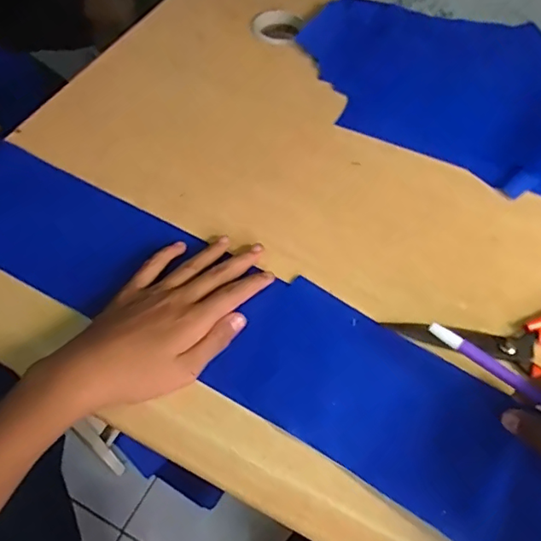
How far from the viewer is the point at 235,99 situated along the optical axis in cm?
58.0

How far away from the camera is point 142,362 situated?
373 mm

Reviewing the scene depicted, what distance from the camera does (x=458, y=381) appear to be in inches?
15.82

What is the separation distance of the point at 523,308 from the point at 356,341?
0.145 meters

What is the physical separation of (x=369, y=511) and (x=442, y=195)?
291 mm

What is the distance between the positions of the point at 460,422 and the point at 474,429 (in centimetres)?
1.0

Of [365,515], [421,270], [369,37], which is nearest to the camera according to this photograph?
[365,515]

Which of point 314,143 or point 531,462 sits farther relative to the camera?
point 314,143

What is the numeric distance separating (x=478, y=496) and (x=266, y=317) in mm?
194

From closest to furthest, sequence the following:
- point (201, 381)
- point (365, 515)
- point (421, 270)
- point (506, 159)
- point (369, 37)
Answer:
point (365, 515) → point (201, 381) → point (421, 270) → point (506, 159) → point (369, 37)

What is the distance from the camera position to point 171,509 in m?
1.056

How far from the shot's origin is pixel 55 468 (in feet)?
2.250

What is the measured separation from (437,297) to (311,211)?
13.4 cm

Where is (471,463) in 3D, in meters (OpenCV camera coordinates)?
(0.136, 0.131, 0.366)

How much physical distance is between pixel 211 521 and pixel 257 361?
30.33 inches

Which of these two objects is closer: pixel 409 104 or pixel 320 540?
pixel 320 540

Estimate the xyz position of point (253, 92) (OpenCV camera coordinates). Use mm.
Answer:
(-18, -191, 586)

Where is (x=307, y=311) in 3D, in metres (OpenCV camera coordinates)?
(0.030, 0.033, 0.437)

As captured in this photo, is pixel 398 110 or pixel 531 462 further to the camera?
pixel 398 110

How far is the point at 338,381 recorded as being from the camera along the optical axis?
40.4 cm

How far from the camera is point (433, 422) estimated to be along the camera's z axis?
38.4cm

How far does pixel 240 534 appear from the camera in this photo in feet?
3.405

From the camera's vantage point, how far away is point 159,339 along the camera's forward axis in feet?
1.256
